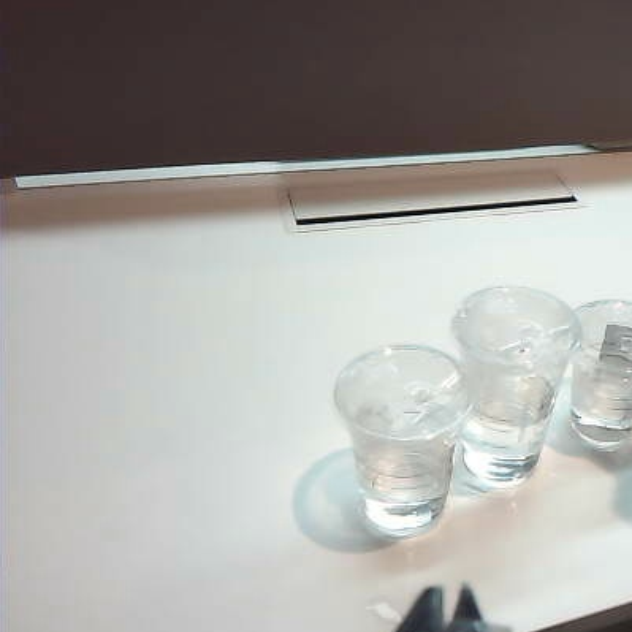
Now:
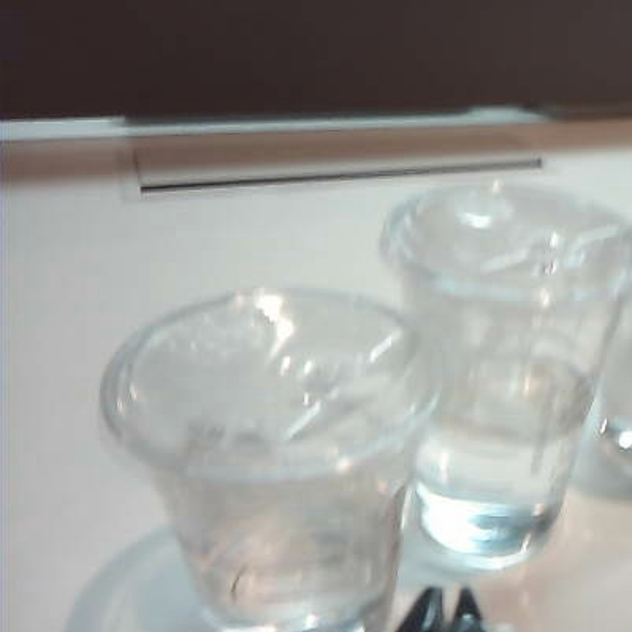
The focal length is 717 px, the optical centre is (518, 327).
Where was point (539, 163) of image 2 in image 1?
[574, 199]
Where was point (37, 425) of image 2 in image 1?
[261, 390]
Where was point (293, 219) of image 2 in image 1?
[395, 249]
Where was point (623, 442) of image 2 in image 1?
[579, 421]
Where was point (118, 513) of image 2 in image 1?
[309, 442]
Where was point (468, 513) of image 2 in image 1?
[487, 459]
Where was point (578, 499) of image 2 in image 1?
[553, 453]
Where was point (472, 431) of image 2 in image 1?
[489, 419]
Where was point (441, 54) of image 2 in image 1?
[504, 110]
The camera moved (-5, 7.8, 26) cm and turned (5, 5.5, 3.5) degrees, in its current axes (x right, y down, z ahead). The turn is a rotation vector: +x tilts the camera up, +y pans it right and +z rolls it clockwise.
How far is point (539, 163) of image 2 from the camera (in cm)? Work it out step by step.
In image 1: (574, 199)
Lens distortion: small
With the camera's turn undone = (574, 199) rotated by (-5, -5.5, -3.5) degrees = (499, 262)
Shift in y = 262 - 163 = 99 px
Pixels from centre = 262 - 327 = -65 px
Depth = (focal length · move down - pixels from centre · move ahead) / shift = (717 · 7.8 - (-65) · 26) / 99 = (5592.6 - (-1690)) / 99 = 7282.6 / 99 = 73.6 cm
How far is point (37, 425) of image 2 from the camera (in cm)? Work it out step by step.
In image 1: (261, 390)
Lens distortion: small
With the camera's turn undone = (261, 390) rotated by (-5, -5.5, -3.5) degrees = (183, 476)
Shift in x = 183 - 37 = 146 px
Pixels from centre = 183 - 518 = -335 px
Depth = (focal length · move right - pixels from centre · move ahead) / shift = (717 · (-5) - (-335) · 26) / 146 = (-3585 - (-8710)) / 146 = 5125 / 146 = 35.1 cm
